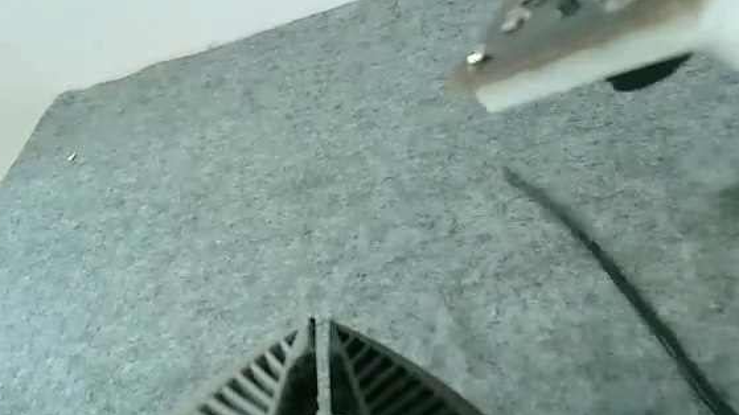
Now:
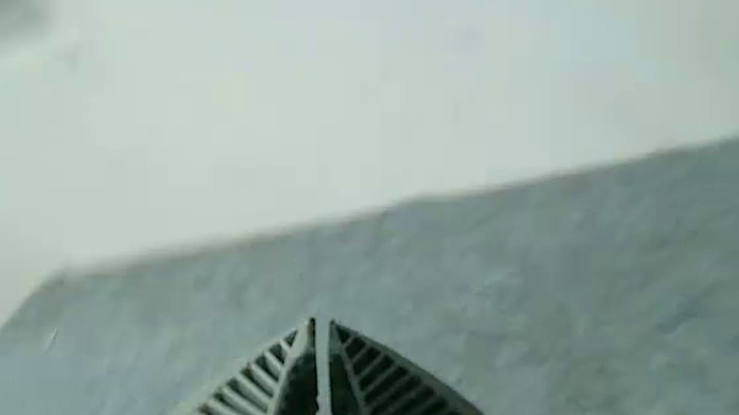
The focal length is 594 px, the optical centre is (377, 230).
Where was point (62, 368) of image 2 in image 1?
[91, 182]
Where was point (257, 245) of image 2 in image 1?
[264, 38]
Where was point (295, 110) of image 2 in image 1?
out of view
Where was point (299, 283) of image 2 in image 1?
[313, 76]
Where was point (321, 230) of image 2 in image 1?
[332, 15]
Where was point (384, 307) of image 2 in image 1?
[405, 92]
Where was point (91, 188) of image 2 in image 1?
out of view
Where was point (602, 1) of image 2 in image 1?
out of view
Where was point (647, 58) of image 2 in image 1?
out of view
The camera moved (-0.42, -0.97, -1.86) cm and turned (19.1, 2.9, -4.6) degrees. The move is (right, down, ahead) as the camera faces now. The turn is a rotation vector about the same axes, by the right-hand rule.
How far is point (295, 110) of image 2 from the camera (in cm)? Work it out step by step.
In image 1: out of view, so can't triangulate
Depth ≈ 47.2 cm
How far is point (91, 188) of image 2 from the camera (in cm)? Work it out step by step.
In image 1: out of view, so can't triangulate
Depth ≈ 53.3 cm
